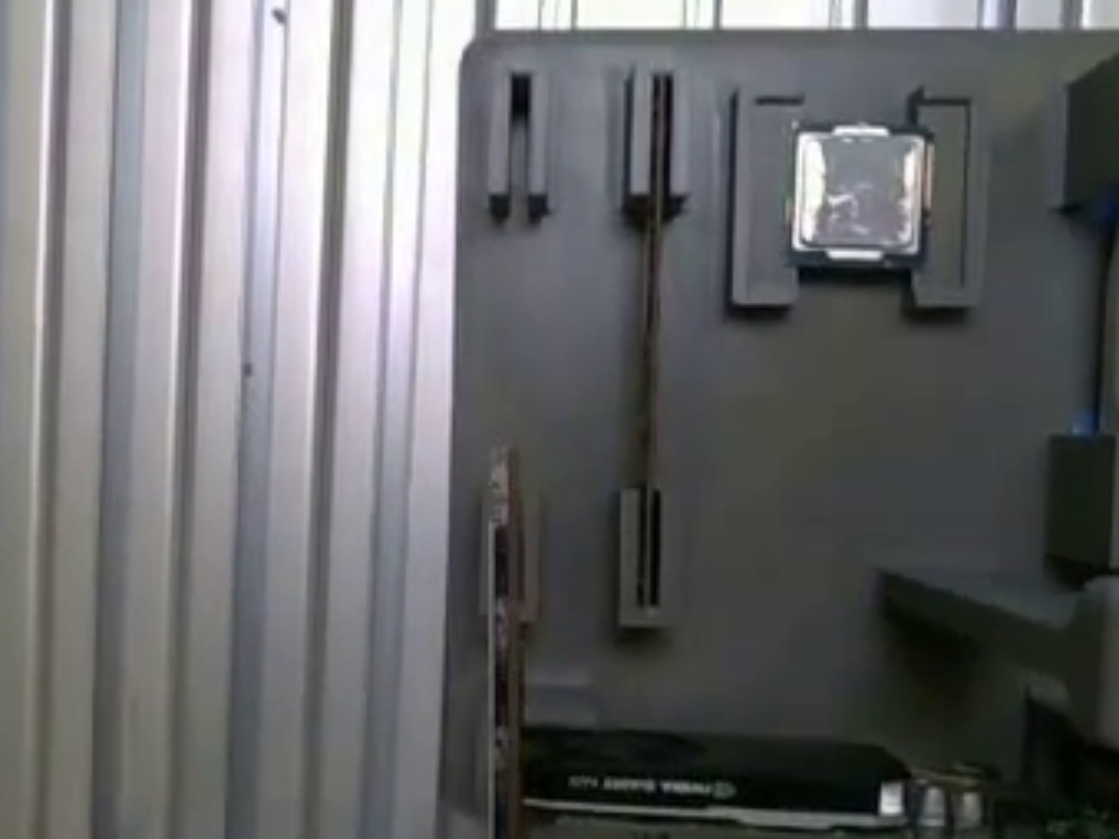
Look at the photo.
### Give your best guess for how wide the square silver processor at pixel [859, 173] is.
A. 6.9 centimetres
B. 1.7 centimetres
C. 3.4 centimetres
C. 3.4 centimetres

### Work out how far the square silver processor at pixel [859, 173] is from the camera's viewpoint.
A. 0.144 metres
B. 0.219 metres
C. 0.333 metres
C. 0.333 metres

